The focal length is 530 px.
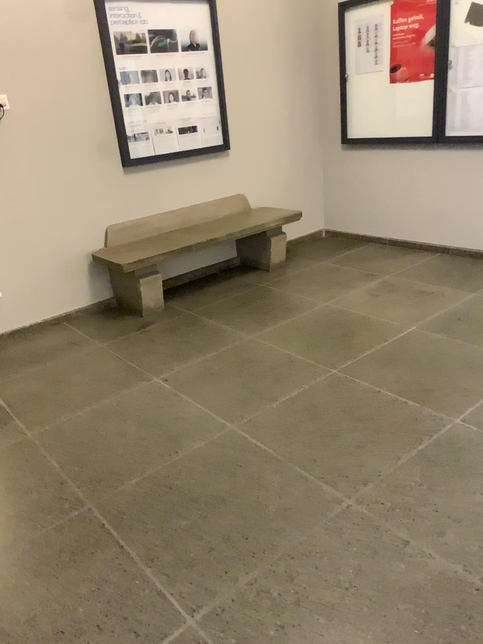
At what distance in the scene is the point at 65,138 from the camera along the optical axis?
3590 mm

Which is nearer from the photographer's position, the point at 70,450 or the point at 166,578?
the point at 166,578

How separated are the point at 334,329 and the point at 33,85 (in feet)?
8.00

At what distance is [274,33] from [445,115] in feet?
5.24

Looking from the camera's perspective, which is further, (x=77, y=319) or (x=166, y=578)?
(x=77, y=319)

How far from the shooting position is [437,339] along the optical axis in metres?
2.95

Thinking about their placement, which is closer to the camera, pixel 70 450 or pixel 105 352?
pixel 70 450

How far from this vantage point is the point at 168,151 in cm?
409

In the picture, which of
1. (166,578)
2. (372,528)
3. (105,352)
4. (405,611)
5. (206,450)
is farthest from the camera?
(105,352)

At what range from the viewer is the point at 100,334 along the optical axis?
356 cm

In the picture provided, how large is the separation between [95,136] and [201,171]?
94cm

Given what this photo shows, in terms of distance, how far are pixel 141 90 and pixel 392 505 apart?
3262 mm

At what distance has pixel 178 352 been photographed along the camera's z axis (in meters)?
3.18

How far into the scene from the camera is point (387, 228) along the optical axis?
15.7 ft

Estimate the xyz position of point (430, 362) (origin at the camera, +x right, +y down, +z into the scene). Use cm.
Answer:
(97, 24, 273)

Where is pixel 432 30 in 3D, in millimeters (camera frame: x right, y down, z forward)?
(1416, -2096, 3928)

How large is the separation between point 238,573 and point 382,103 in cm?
397

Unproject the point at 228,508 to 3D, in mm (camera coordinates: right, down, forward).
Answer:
(-41, 693, 1913)

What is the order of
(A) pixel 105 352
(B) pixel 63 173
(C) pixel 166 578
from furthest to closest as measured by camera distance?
1. (B) pixel 63 173
2. (A) pixel 105 352
3. (C) pixel 166 578

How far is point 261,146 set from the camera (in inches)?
184

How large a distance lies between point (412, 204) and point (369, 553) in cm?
347

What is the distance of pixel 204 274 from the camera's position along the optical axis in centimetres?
445

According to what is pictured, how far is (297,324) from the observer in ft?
11.1
